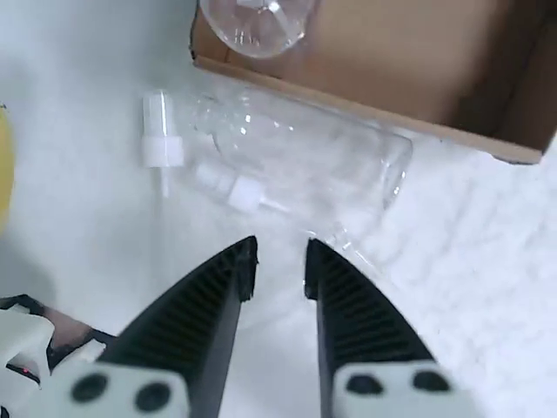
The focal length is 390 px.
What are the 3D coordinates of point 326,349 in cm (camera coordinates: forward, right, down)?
(9.1, 0.9, 3.2)

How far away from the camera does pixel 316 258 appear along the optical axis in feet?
0.419

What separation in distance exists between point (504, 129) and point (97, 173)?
22.9 centimetres

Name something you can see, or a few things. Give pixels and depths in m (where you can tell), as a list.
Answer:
- cardboard box [392,61]: 0.213 m
- clear bottle [304,156]
- round bottle [258,18]

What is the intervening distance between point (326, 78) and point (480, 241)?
0.127 metres

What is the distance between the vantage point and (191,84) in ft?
0.718

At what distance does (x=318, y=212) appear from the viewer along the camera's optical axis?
9.03 inches

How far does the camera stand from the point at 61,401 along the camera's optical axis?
0.071 meters

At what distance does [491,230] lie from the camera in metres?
0.223

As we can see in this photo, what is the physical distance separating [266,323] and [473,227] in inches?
5.30

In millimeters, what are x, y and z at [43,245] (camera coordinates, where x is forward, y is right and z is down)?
(242, -150, 22)

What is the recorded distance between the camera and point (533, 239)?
222 mm

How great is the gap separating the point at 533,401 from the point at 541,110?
180 millimetres

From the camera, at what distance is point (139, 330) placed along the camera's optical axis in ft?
0.302

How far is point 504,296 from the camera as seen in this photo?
23.0 cm
